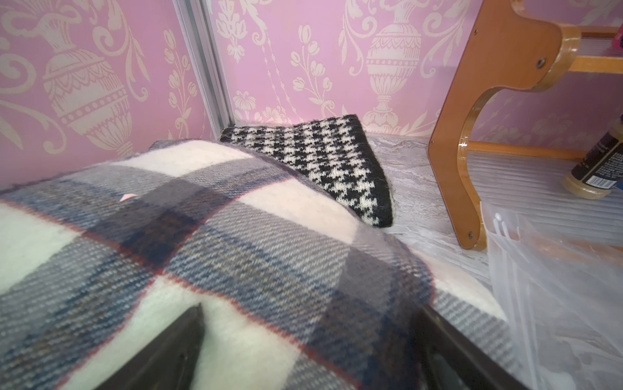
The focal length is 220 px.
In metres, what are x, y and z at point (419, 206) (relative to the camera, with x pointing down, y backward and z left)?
(0.017, -0.271, -0.137)

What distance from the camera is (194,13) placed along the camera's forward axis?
351mm

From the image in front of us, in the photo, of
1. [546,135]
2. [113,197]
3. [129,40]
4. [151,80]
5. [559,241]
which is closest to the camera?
[113,197]

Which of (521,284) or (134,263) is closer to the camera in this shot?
(134,263)

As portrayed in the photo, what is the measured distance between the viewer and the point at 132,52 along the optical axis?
27.9cm

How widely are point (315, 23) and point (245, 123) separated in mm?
223

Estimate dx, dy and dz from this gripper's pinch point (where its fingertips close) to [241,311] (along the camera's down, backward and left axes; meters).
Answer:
(-0.008, 0.012, 0.026)

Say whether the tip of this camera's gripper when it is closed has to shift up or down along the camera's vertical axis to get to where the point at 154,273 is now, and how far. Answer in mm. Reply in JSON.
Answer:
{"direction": "up", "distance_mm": 20}

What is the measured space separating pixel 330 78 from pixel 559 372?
0.414 m

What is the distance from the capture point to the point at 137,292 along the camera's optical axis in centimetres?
8.5

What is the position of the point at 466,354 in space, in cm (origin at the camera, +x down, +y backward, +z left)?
(4.6, -6.5, -4.7)

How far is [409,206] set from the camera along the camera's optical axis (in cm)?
27.2

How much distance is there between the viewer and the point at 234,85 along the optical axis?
1.430 ft

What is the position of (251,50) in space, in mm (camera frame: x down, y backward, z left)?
(-235, -390, 103)

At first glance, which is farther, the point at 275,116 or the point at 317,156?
the point at 275,116

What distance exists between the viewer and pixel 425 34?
32.5 centimetres

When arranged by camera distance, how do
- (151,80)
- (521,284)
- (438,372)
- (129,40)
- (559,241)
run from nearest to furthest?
(438,372)
(521,284)
(559,241)
(129,40)
(151,80)

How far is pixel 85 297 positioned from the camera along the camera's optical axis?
8.1cm

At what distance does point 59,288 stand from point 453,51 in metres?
0.463

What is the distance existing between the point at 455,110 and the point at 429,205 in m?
0.116

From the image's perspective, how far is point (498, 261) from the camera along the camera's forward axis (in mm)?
218

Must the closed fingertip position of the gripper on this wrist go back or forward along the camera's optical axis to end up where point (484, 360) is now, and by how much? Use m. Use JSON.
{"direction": "back", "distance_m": 0.032}

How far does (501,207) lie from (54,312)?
1.242ft

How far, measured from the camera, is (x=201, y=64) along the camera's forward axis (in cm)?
39.1

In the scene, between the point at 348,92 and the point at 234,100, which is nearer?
the point at 348,92

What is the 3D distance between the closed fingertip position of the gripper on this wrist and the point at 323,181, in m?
0.158

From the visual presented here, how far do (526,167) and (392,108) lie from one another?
21.5cm
